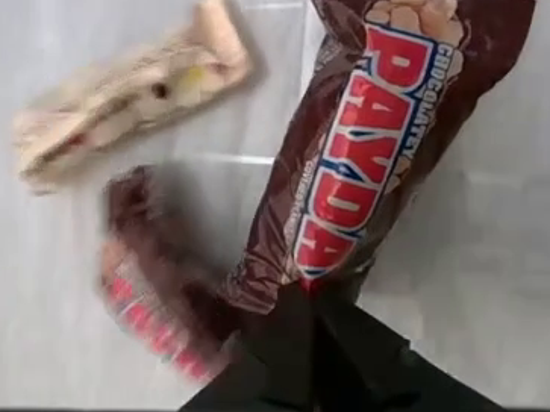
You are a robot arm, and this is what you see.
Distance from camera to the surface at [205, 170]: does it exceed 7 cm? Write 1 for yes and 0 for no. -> 1
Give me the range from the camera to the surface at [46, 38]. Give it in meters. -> About 0.149 m.
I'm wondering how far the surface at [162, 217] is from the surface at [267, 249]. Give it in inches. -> About 1.4 in.
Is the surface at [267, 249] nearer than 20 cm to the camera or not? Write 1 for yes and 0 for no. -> 1
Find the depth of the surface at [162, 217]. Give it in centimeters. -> About 13.0 cm.
